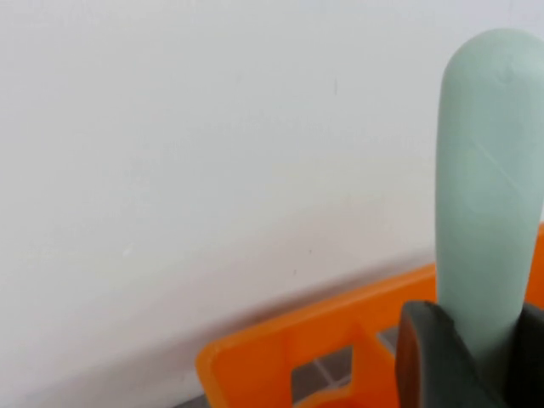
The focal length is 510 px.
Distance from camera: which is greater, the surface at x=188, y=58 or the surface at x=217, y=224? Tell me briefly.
I think the surface at x=217, y=224.
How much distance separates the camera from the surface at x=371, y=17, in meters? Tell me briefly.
0.258 m, roughly.
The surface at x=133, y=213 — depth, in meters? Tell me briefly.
Estimated at 0.252 m.
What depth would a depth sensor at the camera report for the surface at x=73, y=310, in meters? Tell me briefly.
Depth: 0.265 m.
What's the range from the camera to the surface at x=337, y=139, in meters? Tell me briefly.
That's 0.288 m.
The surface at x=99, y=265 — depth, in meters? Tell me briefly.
It's 0.258 m away.
